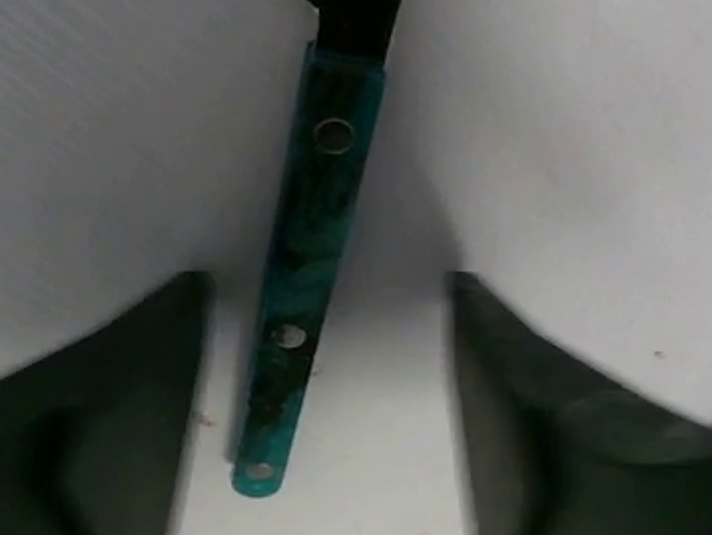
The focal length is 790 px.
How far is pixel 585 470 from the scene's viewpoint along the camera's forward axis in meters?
0.056

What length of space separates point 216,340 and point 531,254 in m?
0.065

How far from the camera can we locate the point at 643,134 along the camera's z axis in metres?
0.131

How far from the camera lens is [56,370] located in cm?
9.5

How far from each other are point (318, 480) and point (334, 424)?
0.024 m

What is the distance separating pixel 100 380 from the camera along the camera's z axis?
0.092 meters

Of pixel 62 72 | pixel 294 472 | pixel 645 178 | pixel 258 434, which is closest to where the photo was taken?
pixel 62 72

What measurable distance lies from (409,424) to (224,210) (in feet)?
0.246

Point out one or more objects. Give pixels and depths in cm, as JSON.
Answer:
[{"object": "teal handle", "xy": [308, 232], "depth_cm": 13.4}]

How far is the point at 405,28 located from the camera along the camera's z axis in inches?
4.54

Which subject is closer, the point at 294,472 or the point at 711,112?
the point at 711,112

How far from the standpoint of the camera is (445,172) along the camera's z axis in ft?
0.442

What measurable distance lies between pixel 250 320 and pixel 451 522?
9.6 cm

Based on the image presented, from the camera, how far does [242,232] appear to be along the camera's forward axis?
5.56 inches

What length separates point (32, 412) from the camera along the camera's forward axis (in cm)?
8.1

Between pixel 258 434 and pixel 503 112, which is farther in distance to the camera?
pixel 258 434

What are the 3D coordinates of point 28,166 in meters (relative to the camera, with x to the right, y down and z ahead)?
(-0.055, -0.017, 0.129)

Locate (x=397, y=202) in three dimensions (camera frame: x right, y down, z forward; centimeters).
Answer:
(0.7, -1.2, 13.9)
